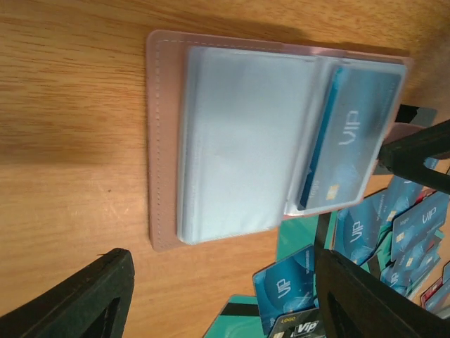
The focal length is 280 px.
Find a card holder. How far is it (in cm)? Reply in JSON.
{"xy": [236, 105], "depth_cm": 12.3}
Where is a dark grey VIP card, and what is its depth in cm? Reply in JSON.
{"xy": [304, 324], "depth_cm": 25.9}
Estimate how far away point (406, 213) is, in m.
0.253
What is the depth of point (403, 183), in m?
0.231
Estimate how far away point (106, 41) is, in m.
0.098
